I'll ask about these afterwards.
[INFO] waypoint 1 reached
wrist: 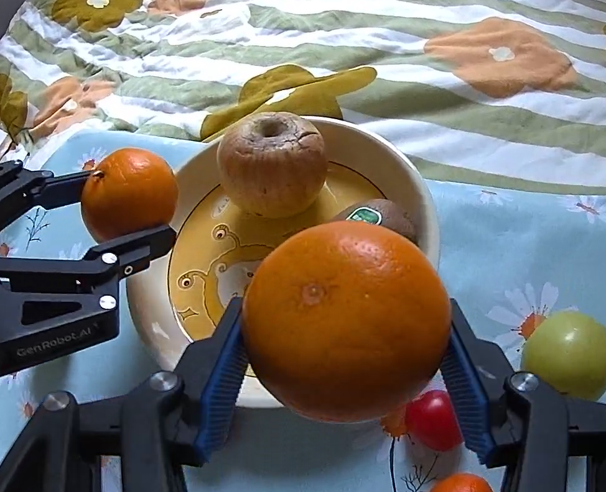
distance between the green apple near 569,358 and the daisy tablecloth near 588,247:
0.110 metres
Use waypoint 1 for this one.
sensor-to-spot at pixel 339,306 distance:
0.086 metres
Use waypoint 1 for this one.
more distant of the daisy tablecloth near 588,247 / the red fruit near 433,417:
The daisy tablecloth
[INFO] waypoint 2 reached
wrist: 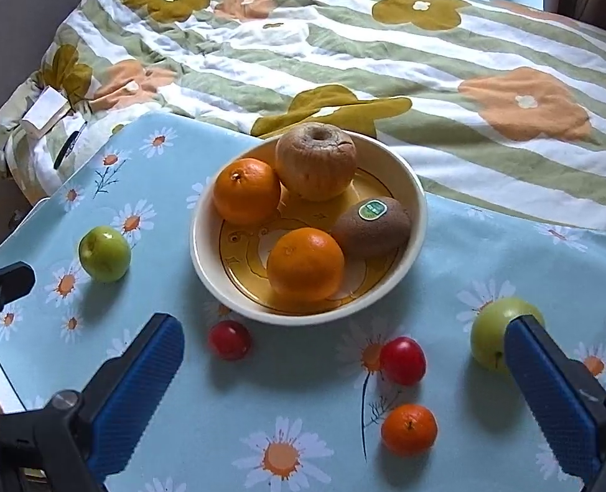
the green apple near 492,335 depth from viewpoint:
0.226 metres
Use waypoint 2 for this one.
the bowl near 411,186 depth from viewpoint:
0.311 metres
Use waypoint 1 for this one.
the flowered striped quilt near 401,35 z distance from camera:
0.648 metres
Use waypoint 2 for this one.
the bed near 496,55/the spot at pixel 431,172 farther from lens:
The bed near 496,55
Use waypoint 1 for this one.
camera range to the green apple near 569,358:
0.146 metres
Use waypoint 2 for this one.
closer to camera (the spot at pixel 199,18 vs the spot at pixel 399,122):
The spot at pixel 399,122
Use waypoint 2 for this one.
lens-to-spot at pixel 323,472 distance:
0.234 metres
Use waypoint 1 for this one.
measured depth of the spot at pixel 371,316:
0.084 metres
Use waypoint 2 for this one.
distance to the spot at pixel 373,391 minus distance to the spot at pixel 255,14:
-0.778 metres
